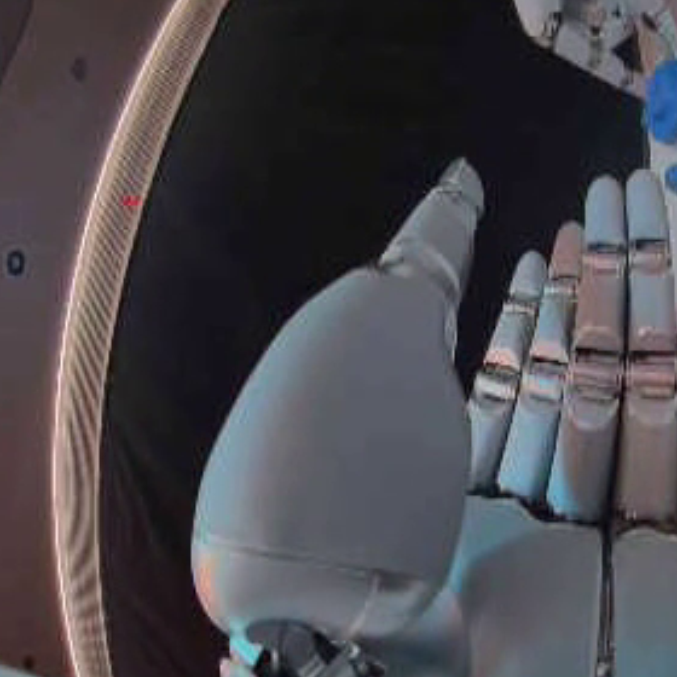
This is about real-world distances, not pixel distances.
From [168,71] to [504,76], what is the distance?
1.477m

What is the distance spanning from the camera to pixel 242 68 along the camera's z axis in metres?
1.086

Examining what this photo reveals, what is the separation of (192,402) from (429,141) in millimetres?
821

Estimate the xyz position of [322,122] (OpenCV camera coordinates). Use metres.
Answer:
(-0.061, -0.457, 0.817)

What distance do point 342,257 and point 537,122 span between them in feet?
1.608

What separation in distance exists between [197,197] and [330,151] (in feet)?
1.793

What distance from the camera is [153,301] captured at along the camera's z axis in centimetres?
111.9

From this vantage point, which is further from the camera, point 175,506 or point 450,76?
point 175,506

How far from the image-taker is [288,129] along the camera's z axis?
0.881 meters

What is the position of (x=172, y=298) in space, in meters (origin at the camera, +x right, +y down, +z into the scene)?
(-0.555, -0.095, 1.054)

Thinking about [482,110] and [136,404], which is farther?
[136,404]

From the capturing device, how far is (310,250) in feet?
2.527

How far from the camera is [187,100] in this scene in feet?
4.212

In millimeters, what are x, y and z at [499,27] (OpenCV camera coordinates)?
(350, -604, 582)

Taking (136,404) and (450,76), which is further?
(136,404)

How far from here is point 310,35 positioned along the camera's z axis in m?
0.921

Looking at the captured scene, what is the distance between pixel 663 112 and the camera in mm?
136

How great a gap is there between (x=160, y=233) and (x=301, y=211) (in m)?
0.693

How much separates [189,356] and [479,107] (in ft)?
3.044

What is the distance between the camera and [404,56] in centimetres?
71.2

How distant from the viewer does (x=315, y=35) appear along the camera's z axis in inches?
35.73
